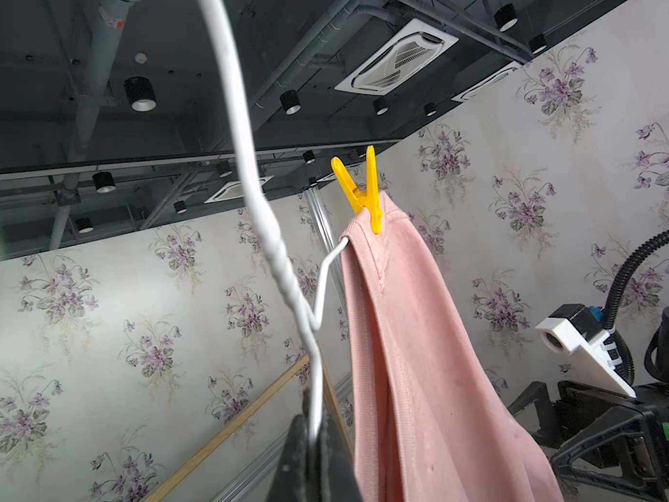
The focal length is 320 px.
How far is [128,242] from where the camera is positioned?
2.173 feet

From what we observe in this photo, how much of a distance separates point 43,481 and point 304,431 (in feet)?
2.242

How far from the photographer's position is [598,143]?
59.8 cm

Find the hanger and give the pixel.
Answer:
(282, 267)

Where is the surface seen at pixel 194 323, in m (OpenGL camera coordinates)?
(-0.319, -0.153, -0.721)

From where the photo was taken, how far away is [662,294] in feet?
1.960

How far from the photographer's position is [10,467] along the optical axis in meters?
0.471

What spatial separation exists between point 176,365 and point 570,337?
0.679 metres

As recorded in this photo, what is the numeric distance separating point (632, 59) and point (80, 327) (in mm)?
1034

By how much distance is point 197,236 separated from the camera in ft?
2.534

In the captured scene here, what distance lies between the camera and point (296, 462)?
0.241ft

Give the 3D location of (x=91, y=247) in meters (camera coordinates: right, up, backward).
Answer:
(-0.482, 0.005, -0.612)

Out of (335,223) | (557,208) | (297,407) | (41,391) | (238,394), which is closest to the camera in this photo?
(41,391)

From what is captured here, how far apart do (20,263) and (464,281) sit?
2.983ft

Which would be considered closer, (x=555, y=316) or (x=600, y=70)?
(x=555, y=316)

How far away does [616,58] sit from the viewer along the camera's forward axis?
55.5cm

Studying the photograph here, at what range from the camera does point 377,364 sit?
154 mm
